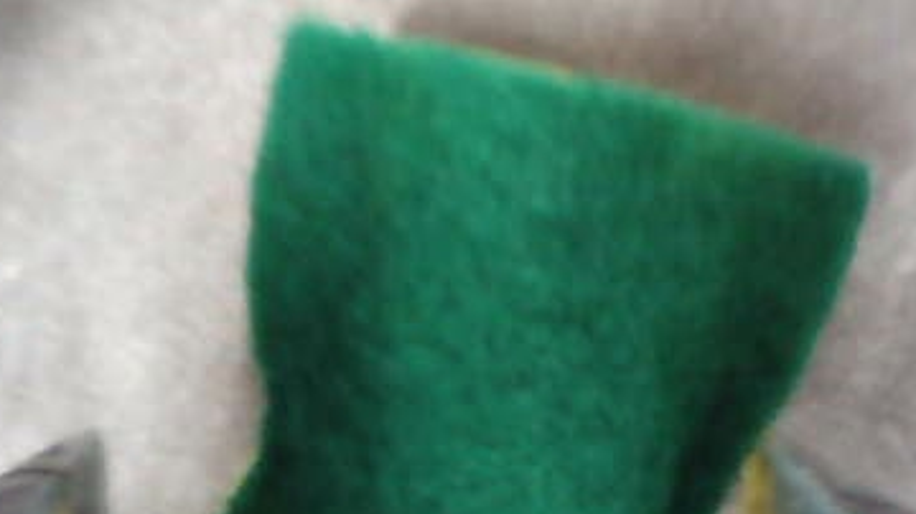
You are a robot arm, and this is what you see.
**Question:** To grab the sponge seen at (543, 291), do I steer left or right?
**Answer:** Hmm, right.

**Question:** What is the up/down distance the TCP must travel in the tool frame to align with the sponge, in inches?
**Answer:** That's 1.0 in up, gripper frame.

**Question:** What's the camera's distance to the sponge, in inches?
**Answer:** I'd say 4.7 in.

